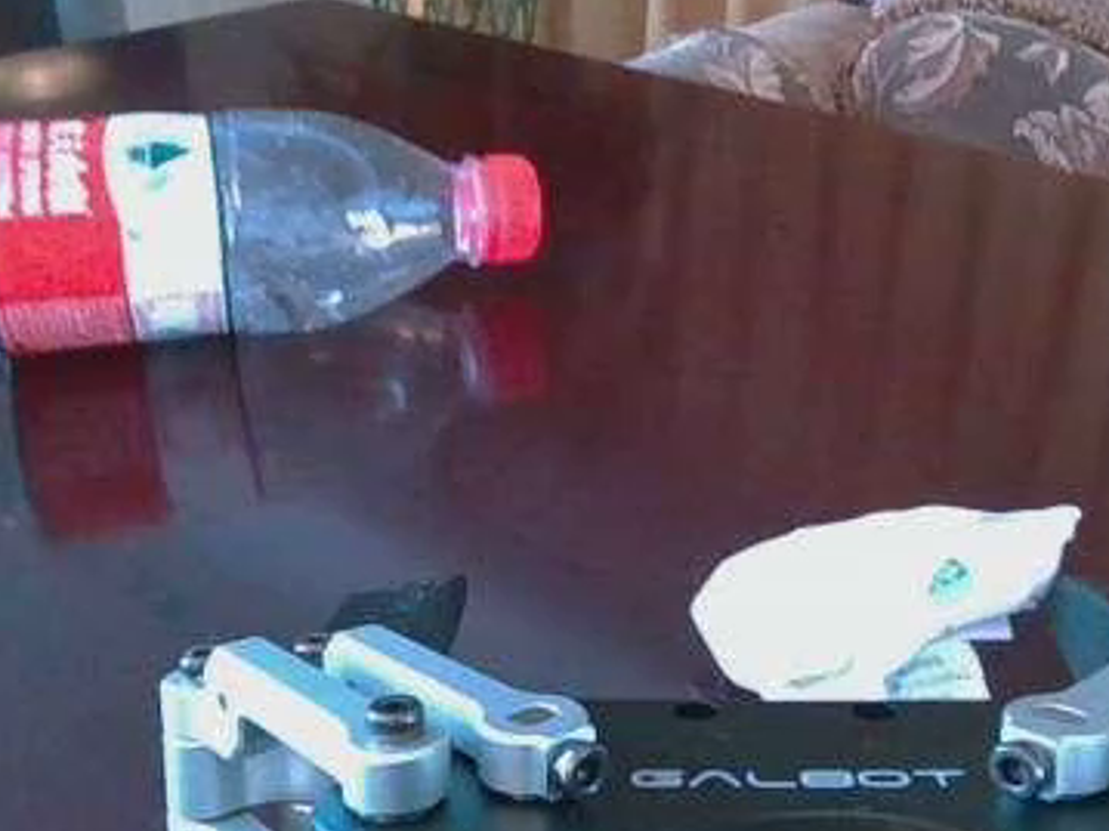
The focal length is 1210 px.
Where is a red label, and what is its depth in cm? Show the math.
Location: (47, 230)
Edge pixels: (34, 120), (65, 347)
Apparent size = √((65 - 34)² + (347 - 120)²) = 229 px
Actual size ≈ 5.9 cm
Distance = focal length · actual size / apparent size = 1210 · 5.9 / 229 = 31.2 cm
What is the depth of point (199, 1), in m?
2.524
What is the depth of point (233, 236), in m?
0.315
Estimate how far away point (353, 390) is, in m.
0.322
